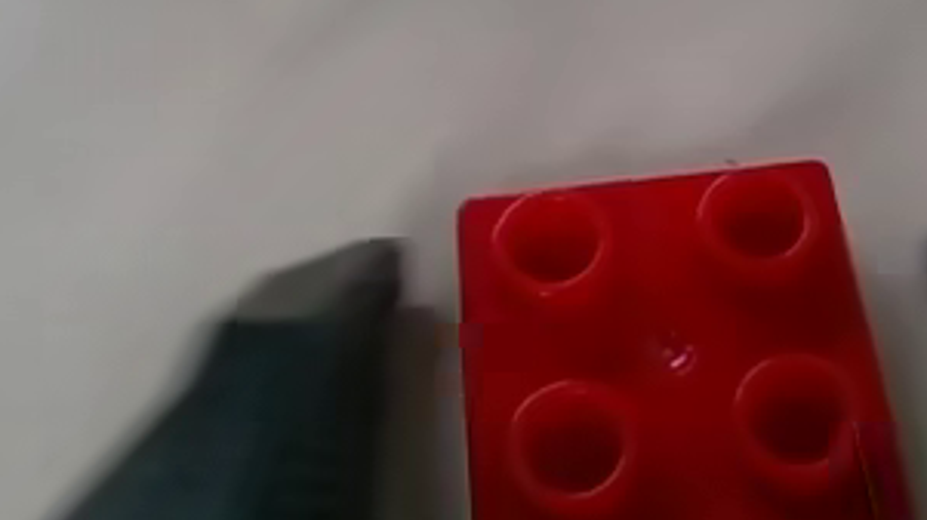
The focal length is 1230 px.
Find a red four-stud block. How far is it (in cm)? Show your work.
Location: (669, 358)
Opposite edges: (467, 406), (874, 360)
Size in the image = sqrt((874 - 467)^2 + (406 - 360)^2) = 410 px
Actual size ≈ 3.1 cm
Depth = focal length * actual size / size in the image = 1230 * 3.1 / 410 = 9.3 cm
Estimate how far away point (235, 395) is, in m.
0.08
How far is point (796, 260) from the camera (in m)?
0.10
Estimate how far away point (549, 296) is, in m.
0.10
